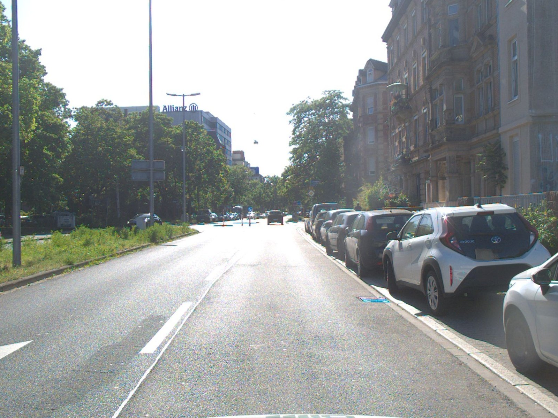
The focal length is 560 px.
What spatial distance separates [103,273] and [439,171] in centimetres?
2371

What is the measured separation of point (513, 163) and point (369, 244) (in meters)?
12.6

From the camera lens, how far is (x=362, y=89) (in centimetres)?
6826

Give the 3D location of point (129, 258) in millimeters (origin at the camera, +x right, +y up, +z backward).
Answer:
(-4768, -1518, -18014)

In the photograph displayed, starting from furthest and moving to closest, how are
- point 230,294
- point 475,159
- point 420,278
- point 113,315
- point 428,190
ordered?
point 428,190
point 475,159
point 230,294
point 420,278
point 113,315

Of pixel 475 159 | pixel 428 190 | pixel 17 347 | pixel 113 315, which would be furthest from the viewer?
pixel 428 190

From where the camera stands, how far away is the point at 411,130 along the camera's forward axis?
41361 millimetres

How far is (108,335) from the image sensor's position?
6885 mm

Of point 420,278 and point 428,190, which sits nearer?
point 420,278

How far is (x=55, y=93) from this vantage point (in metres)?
47.8

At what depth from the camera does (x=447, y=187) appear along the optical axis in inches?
1100

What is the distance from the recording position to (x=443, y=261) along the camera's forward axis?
26.0 feet

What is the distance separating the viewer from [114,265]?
15.8m

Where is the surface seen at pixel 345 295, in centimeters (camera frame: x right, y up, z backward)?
(123, -153, -1040)

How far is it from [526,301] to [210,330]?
3868 mm

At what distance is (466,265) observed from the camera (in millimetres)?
7847

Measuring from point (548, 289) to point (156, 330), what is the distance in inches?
184

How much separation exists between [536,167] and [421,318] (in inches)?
584

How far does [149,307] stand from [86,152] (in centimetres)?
5421

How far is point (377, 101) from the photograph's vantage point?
66761 mm

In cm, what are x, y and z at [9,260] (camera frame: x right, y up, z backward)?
(-695, -126, -1454)

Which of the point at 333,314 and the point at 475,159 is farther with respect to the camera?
the point at 475,159
